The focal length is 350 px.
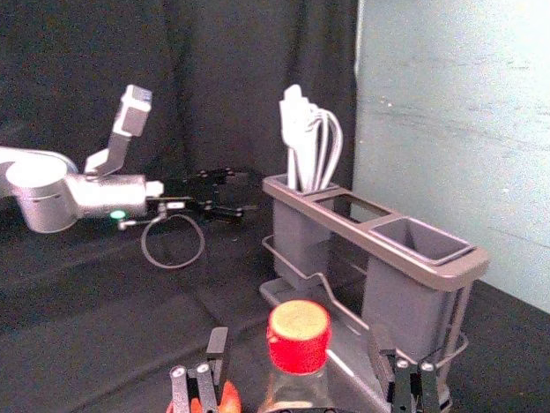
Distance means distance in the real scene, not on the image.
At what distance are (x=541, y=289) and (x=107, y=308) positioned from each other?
800mm

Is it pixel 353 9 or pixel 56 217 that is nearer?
pixel 56 217

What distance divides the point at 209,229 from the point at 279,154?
438 millimetres

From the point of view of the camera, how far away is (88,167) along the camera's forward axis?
1.357 ft

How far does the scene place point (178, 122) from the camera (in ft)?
2.784

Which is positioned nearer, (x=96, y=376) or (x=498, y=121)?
(x=96, y=376)

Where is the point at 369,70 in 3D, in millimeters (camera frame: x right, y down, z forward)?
(251, -361, 918)

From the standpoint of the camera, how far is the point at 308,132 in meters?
0.360

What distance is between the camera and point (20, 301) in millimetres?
476

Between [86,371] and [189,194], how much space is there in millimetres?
239

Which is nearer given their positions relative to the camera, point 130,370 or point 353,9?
point 130,370

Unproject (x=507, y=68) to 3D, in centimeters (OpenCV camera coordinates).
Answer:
(44.3, -26.4, 65.8)

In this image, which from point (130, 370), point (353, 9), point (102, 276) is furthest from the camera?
point (353, 9)

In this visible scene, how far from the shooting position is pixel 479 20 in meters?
0.677

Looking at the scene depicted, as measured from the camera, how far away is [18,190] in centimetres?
38.2

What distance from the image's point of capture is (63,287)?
0.497m

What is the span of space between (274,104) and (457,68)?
0.439 m

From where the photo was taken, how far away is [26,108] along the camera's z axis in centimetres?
73.2

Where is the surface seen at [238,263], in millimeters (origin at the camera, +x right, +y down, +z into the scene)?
(-56, 87, 529)

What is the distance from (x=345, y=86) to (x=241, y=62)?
28.7 centimetres

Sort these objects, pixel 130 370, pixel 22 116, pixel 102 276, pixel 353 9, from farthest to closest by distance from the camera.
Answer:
1. pixel 353 9
2. pixel 22 116
3. pixel 102 276
4. pixel 130 370

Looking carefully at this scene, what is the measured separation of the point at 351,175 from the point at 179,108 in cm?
52.6

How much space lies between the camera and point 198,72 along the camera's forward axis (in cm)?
84.5
